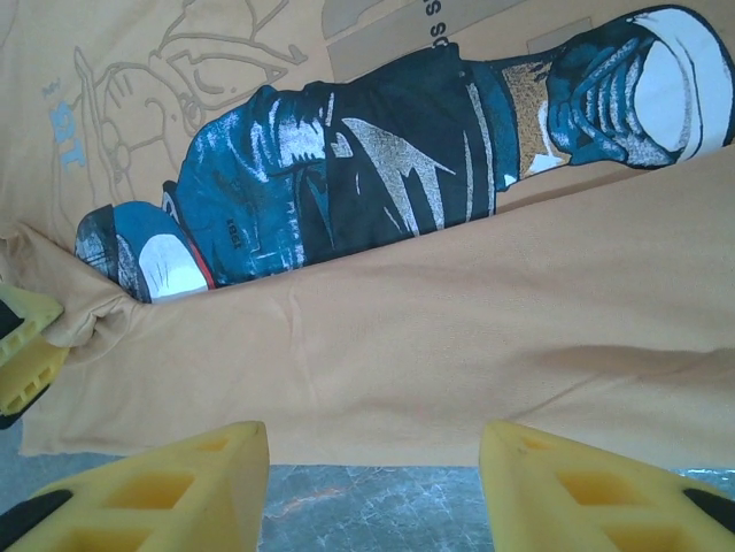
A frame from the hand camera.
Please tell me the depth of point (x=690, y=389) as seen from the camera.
15.1 cm
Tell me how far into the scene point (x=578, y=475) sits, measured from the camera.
7.0 cm
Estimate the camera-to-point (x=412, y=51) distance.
17.6 cm
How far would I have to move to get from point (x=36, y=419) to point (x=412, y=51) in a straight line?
47.4 cm
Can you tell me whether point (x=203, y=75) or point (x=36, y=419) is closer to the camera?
point (x=203, y=75)
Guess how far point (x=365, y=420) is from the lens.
22.3 cm
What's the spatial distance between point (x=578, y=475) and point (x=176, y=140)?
25.6 cm
